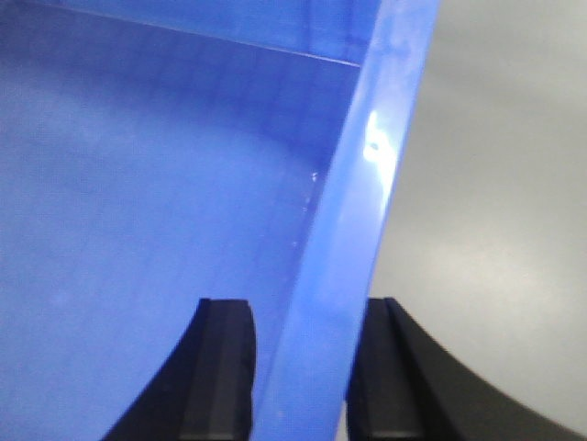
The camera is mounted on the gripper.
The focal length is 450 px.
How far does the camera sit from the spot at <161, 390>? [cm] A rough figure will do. 8 cm
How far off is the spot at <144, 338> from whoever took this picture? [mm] 257 mm
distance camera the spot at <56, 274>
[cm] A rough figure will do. 27 cm
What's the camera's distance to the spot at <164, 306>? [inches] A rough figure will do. 10 in
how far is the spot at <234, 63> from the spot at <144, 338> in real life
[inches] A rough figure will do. 7 in
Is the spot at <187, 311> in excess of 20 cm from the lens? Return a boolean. true
